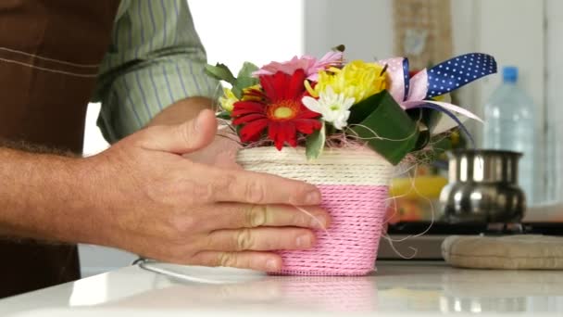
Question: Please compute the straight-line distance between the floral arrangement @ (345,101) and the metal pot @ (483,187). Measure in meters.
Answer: 0.90 metres

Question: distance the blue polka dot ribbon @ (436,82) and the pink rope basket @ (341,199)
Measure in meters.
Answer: 0.12 metres

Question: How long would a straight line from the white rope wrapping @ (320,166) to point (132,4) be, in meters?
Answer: 0.55 metres

